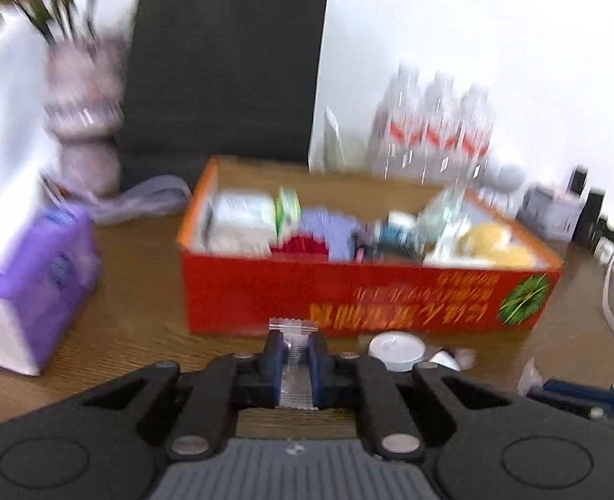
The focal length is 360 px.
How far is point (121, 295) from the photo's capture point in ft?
0.900

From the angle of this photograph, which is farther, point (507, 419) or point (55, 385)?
point (55, 385)

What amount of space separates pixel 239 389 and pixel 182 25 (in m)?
0.441

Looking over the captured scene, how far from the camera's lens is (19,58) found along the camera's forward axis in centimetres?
43.1

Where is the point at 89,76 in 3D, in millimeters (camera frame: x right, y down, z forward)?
(-288, -231, 375)

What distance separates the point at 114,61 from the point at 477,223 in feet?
1.707

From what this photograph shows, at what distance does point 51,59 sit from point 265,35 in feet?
0.997

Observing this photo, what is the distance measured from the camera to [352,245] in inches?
15.01

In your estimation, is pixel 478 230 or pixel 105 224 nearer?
pixel 478 230

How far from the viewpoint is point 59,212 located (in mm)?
239

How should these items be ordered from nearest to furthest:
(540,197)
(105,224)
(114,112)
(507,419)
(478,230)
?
(507,419), (478,230), (105,224), (114,112), (540,197)

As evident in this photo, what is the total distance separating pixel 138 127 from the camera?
1.353 feet

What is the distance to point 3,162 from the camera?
1.687ft

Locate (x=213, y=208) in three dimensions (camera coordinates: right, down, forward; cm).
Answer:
(-9.5, -4.2, 35.8)

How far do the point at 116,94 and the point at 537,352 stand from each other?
1.903ft

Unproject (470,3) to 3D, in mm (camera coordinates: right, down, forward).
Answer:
(272, -403, 444)

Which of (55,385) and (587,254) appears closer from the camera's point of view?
(55,385)

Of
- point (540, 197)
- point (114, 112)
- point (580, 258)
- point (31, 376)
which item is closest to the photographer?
point (31, 376)

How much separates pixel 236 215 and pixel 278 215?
44 millimetres

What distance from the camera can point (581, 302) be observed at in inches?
14.13

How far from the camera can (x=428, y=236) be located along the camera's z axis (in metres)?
0.426

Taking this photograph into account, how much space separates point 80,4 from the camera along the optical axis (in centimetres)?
32.3

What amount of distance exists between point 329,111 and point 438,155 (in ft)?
0.599
